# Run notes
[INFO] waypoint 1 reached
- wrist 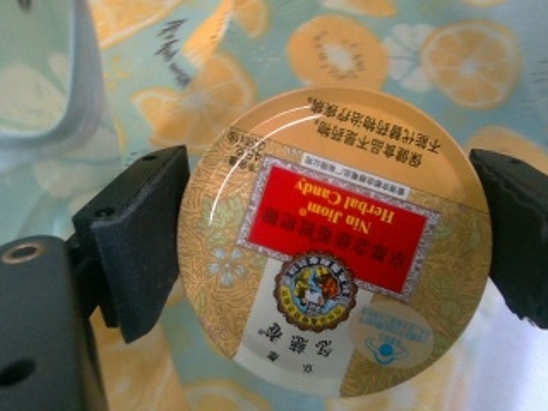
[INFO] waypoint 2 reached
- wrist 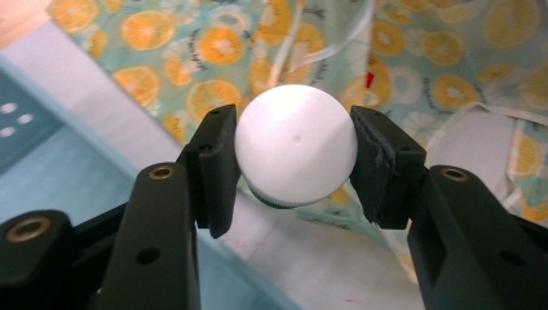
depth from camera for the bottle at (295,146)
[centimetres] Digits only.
8.6
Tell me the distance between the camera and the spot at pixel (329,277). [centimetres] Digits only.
21.7
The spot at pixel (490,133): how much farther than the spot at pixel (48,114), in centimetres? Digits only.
5.1
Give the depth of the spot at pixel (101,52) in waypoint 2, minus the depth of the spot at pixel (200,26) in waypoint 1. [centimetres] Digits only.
9.2
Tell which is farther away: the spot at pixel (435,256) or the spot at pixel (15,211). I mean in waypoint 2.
spot at pixel (15,211)
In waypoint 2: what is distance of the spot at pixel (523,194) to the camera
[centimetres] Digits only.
25.3
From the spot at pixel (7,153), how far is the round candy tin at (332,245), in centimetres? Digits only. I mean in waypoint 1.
13.4
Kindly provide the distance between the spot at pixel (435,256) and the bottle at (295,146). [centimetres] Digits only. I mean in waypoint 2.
4.6
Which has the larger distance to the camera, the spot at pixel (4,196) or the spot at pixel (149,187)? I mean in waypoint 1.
spot at pixel (4,196)
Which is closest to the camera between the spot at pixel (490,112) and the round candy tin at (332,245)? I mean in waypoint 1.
round candy tin at (332,245)
